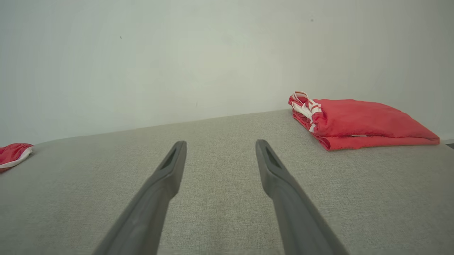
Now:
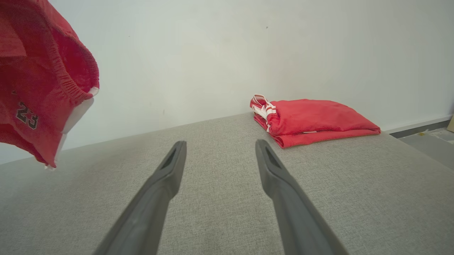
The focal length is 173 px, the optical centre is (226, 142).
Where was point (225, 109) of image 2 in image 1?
[259, 105]
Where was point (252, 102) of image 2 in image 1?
[291, 99]
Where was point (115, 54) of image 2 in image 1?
[157, 44]
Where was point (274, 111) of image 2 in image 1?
[320, 110]
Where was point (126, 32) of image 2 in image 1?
[169, 22]
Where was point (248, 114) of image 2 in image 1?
[285, 111]
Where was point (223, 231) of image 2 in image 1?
[266, 230]
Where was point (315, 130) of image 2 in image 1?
[365, 134]
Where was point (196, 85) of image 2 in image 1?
[232, 79]
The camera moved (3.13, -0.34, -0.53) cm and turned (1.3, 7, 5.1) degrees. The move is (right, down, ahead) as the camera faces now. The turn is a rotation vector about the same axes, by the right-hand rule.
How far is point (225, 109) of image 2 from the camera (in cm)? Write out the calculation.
Same point in image 1: (259, 105)
Lens distortion: small
Corrected for the turn = (259, 105) rotated by (-1.3, -7, -5.1) degrees = (234, 108)
Shift in x = 234 − 225 = 9 px, too small to triangulate
Depth by eye ≈ 62.1 cm
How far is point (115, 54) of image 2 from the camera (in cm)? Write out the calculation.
Same point in image 1: (157, 44)
Lens distortion: small
Corrected for the turn = (157, 44) rotated by (-1.3, -7, -5.1) degrees = (123, 51)
Shift in x = 123 − 115 = 8 px, too small to triangulate
Depth by eye ≈ 50.8 cm
